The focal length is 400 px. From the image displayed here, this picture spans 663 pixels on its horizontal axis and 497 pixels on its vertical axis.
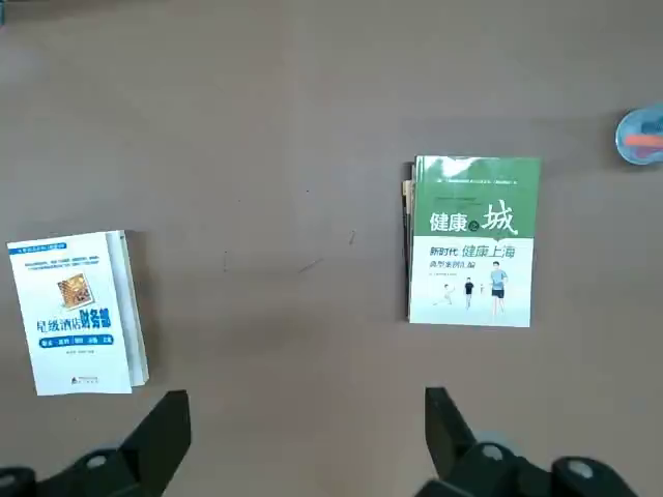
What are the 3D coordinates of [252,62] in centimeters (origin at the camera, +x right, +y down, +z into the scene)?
(-11.8, -27.5, 58.5)

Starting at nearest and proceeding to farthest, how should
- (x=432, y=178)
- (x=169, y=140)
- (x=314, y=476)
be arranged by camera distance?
(x=432, y=178) < (x=169, y=140) < (x=314, y=476)

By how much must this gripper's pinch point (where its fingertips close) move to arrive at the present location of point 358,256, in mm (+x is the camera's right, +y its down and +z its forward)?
(48, -45, 452)

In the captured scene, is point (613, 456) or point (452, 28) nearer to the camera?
point (452, 28)

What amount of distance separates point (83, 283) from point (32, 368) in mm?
184

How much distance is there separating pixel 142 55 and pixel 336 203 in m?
0.359

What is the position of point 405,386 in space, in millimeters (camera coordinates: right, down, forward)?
(113, 213, 624)

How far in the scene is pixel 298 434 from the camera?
633 mm

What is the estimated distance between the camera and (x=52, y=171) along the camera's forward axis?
601 millimetres

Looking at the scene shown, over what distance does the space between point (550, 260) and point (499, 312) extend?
0.123 meters

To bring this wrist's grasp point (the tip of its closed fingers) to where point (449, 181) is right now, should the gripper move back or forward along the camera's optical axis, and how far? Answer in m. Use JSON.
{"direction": "forward", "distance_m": 0.403}

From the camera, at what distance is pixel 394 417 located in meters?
0.629

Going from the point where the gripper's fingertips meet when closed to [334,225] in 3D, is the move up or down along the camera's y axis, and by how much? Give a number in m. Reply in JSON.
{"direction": "up", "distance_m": 0.092}

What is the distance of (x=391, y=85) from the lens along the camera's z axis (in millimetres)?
586

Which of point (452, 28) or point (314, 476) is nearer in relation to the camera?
point (452, 28)

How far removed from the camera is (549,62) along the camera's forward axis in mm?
580

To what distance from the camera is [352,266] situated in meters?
0.609

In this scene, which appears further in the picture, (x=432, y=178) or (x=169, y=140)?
(x=169, y=140)

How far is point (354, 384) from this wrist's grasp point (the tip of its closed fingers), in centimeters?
49.6

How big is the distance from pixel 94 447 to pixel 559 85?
0.908m

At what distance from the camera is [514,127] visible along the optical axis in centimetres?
58.9

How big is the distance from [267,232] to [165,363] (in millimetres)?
263

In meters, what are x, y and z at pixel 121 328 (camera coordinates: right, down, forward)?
(-0.306, 0.114, 0.579)

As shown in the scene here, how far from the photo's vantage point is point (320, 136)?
59.3cm

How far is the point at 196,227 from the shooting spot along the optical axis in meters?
0.607

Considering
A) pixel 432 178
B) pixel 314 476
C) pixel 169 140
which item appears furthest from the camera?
pixel 314 476

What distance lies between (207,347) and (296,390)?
0.155m
